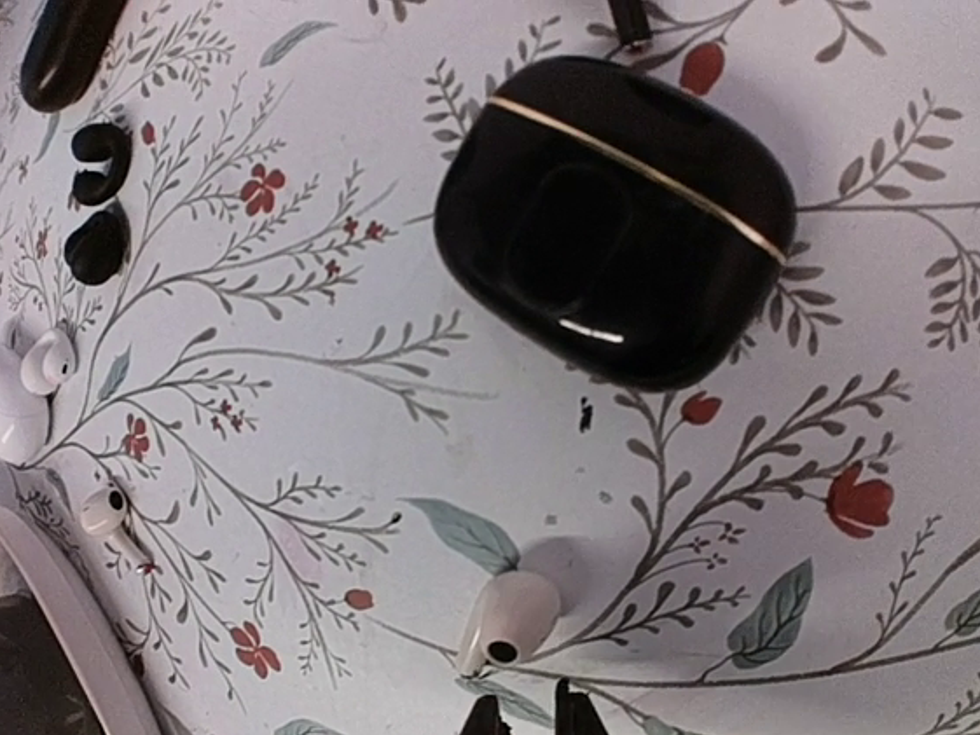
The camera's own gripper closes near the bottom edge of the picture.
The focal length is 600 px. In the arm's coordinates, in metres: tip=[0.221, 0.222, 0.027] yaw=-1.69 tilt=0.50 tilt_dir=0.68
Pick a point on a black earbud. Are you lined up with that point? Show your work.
Black earbud: pixel (98, 144)
Going straight down, the gripper lands at: (566, 663)
Offset right in the picture ≈ -0.143 m
Offset up in the picture ≈ 0.134 m
Picture right, in the arm's axes = (cos(yaw), sin(yaw)) = (cos(-1.69), sin(-1.69)) = (-0.119, -0.993)
Picture up, in the arm's axes = (-sin(yaw), cos(yaw)) = (0.993, -0.119)
Move = offset right × picture right + offset up × picture up = -0.143 × (-0.119, -0.993) + 0.134 × (0.993, -0.119) = (0.150, 0.126) m
Goal = tip + move = (0.221, 0.222) + (0.150, 0.126) = (0.371, 0.348) m
Length of the move = √(0.150² + 0.126²) = 0.196 m
Lined up (within 0.02 m)? 0.196 ≥ 0.02, so no
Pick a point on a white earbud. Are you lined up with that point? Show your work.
White earbud: pixel (514, 615)
Going straight down, the gripper lands at: (566, 663)
Offset right in the picture ≈ -0.007 m
Offset up in the picture ≈ 0.014 m
Picture right, in the arm's axes = (cos(yaw), sin(yaw)) = (cos(-1.69), sin(-1.69)) = (-0.119, -0.993)
Picture up, in the arm's axes = (-sin(yaw), cos(yaw)) = (0.993, -0.119)
Move = offset right × picture right + offset up × picture up = -0.007 × (-0.119, -0.993) + 0.014 × (0.993, -0.119) = (0.015, 0.005) m
Goal = tip + move = (0.221, 0.222) + (0.015, 0.005) = (0.236, 0.227) m
Length of the move = √(0.015² + 0.005²) = 0.016 m
Lined up (within 0.02 m)? 0.016 < 0.02, so yes
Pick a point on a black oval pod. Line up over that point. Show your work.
Black oval pod: pixel (75, 27)
Going straight down, the gripper lands at: (566, 663)
Offset right in the picture ≈ -0.163 m
Offset up in the picture ≈ 0.185 m
Picture right, in the arm's axes = (cos(yaw), sin(yaw)) = (cos(-1.69), sin(-1.69)) = (-0.119, -0.993)
Picture up, in the arm's axes = (-sin(yaw), cos(yaw)) = (0.993, -0.119)
Move = offset right × picture right + offset up × picture up = -0.163 × (-0.119, -0.993) + 0.185 × (0.993, -0.119) = (0.203, 0.140) m
Goal = tip + move = (0.221, 0.222) + (0.203, 0.140) = (0.424, 0.362) m
Length of the move = √(0.203² + 0.140²) = 0.247 m
Already lined up (within 0.02 m)? 0.247 ≥ 0.02, so no
